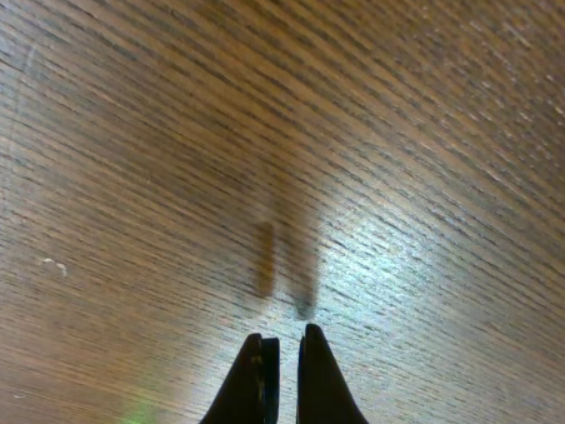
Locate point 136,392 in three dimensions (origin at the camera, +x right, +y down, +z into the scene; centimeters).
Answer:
(-4.5, 5.6, 12.4)

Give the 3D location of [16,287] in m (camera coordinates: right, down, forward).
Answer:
(-0.064, 0.018, 0.096)

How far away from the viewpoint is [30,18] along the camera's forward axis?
59mm

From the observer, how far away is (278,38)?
0.200 ft

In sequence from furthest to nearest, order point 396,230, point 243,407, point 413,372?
point 413,372
point 396,230
point 243,407

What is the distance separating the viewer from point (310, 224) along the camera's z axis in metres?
0.08

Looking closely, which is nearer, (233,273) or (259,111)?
(259,111)

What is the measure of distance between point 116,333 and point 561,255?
0.352ft

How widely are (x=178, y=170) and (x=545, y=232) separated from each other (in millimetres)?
74

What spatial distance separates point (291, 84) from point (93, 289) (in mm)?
68

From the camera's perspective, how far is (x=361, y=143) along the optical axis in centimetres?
7.2

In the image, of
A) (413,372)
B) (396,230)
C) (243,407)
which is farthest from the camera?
(413,372)

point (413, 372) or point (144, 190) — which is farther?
point (413, 372)

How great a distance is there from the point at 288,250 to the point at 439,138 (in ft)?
0.12

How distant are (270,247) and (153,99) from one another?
0.04 metres

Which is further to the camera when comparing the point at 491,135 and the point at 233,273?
the point at 233,273

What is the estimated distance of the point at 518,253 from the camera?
8.7 centimetres

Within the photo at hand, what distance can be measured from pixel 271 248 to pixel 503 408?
0.314ft

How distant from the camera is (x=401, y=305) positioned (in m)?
0.10

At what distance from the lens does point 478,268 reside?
0.294 feet

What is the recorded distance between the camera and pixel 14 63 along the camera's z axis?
2.50 inches

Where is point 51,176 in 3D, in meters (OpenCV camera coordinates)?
(-0.044, -0.007, 0.077)

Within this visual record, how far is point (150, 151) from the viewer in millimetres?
73
